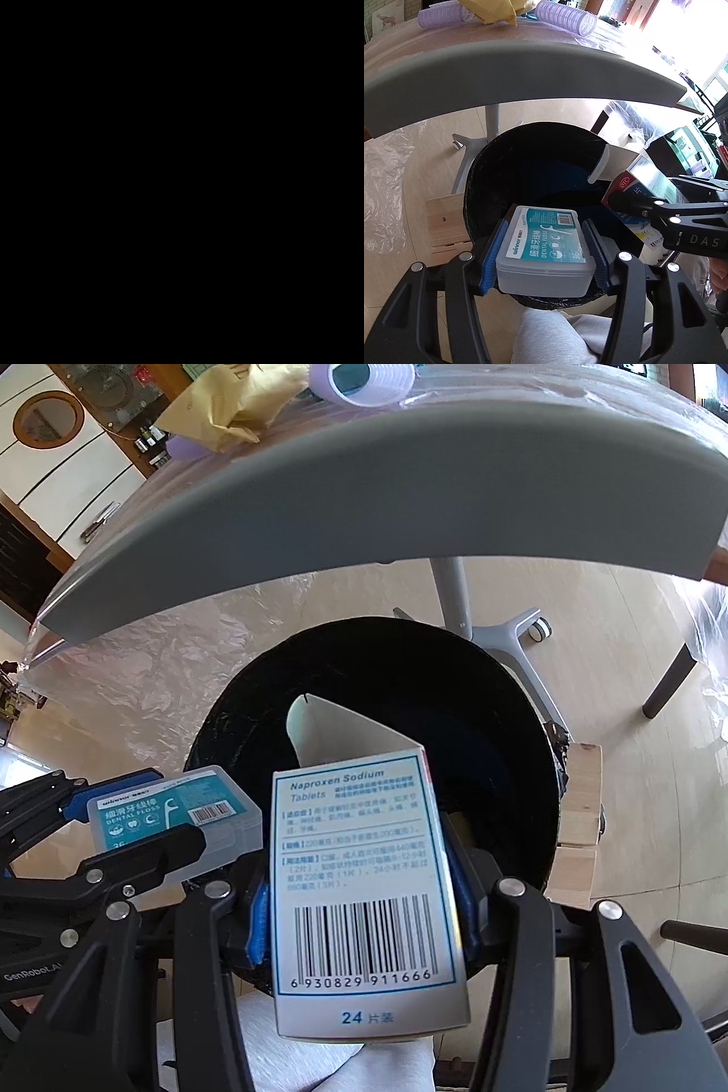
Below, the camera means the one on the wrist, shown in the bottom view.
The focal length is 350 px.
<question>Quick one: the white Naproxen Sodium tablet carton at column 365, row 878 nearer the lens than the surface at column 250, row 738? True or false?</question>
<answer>True.</answer>
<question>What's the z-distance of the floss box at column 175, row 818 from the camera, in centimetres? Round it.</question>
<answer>Maybe 12 centimetres.</answer>
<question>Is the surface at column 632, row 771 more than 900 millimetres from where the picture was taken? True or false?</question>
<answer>False.</answer>
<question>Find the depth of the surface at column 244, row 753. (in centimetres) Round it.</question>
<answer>Approximately 24 centimetres.</answer>
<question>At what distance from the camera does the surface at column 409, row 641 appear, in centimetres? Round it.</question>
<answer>The camera is 19 centimetres from the surface at column 409, row 641.</answer>
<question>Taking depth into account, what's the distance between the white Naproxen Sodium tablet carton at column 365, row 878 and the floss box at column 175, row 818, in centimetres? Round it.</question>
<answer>Looks like 9 centimetres.</answer>
